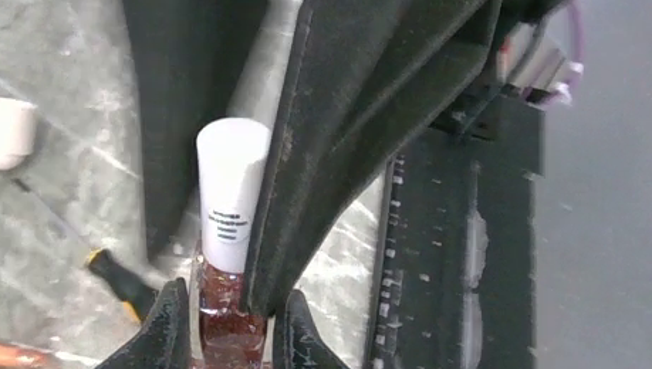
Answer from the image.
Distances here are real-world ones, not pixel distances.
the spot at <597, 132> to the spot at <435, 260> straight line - 8.4 in.
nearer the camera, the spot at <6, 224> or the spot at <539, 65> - The spot at <6, 224>.
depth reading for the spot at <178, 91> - 4.4 in.
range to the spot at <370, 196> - 18.3 in.
